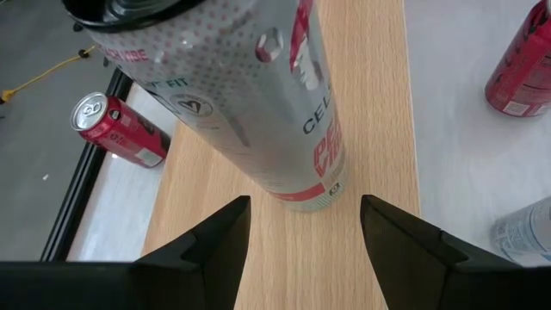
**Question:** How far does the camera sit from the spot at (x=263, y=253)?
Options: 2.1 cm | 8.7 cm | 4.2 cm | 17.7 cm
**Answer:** 17.7 cm

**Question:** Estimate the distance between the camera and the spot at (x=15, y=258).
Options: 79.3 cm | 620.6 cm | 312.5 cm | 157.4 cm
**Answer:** 157.4 cm

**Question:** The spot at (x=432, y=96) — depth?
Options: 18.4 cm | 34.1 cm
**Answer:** 34.1 cm

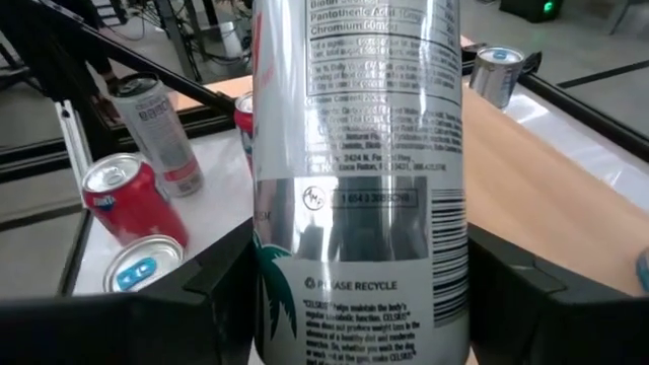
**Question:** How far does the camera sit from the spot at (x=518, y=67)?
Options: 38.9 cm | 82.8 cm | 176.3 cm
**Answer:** 38.9 cm

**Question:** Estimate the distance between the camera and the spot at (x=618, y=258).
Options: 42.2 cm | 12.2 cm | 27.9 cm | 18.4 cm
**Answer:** 18.4 cm

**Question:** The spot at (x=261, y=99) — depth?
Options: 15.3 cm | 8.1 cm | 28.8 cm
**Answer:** 8.1 cm

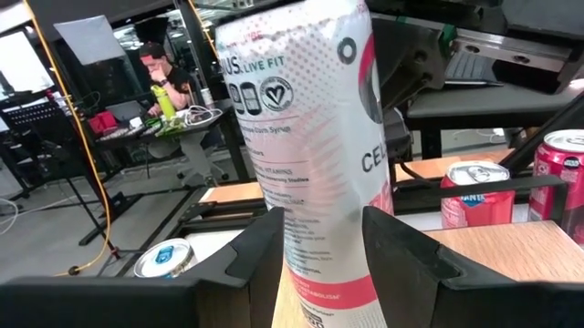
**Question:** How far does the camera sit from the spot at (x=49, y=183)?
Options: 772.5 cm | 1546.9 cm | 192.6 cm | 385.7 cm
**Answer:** 385.7 cm

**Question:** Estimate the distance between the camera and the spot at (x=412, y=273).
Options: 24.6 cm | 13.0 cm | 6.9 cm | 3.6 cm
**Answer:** 6.9 cm

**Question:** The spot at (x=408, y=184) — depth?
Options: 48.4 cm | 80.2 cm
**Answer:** 48.4 cm

